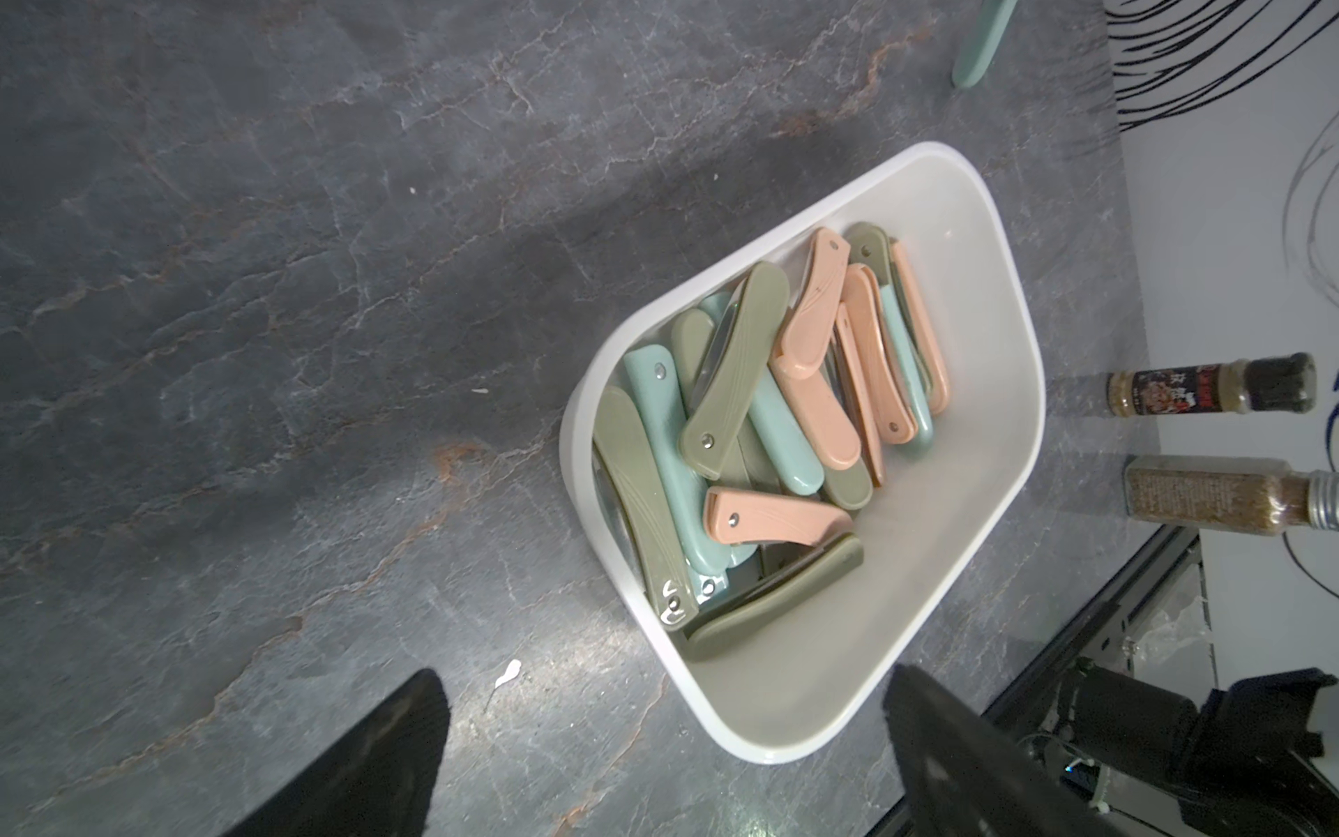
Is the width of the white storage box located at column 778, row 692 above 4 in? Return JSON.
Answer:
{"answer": true}
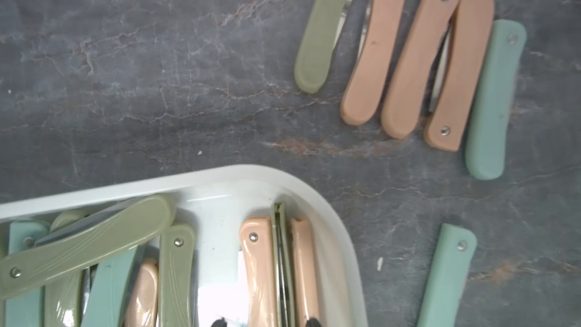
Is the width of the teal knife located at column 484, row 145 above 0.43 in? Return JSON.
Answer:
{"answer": true}
